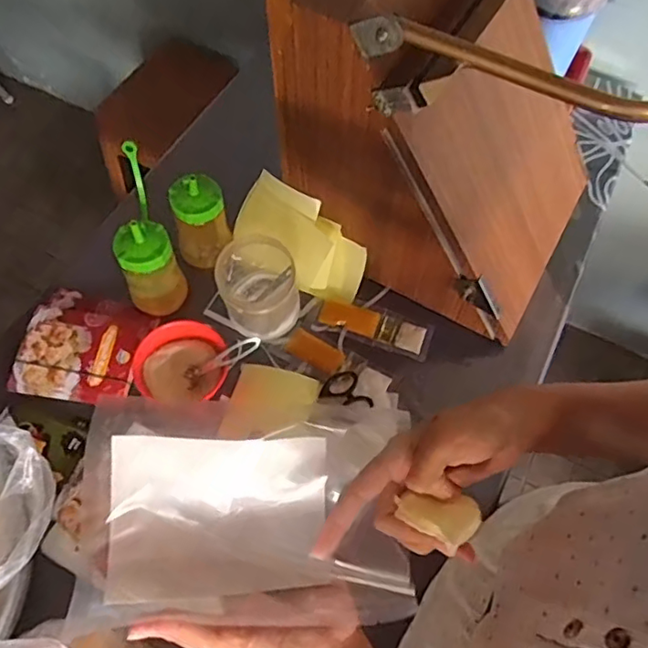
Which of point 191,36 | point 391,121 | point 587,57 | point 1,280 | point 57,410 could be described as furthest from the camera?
point 1,280

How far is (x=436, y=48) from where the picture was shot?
0.44 m

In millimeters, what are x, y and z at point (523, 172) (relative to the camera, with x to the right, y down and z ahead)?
(240, -183, 684)

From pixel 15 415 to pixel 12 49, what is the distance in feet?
4.91

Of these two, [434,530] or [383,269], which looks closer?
[434,530]

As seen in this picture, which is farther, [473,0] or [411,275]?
[411,275]

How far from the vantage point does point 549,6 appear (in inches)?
28.48

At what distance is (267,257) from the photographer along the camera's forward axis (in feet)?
2.36

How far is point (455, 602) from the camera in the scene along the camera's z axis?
44.3cm

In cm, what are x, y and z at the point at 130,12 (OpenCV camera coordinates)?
(-47.2, -76.2, 142.5)

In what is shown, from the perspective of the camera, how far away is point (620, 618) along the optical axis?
0.799 feet

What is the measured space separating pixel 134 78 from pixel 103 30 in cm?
27.2

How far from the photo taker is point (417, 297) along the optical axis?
73.7cm

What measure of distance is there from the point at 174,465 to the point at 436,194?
369 mm

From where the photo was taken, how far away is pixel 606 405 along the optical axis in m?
0.37

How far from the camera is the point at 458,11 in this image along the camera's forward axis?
1.752 ft

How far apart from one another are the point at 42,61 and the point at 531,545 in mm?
1871

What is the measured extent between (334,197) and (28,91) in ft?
5.32

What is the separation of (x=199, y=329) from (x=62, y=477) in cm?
21.2

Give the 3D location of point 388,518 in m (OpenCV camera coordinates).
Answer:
(0.039, 0.117, 0.351)

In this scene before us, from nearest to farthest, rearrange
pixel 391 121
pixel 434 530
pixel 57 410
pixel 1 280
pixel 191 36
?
pixel 434 530, pixel 391 121, pixel 57 410, pixel 191 36, pixel 1 280

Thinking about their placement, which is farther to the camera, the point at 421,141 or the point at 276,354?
the point at 276,354

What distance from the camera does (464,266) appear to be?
631 millimetres
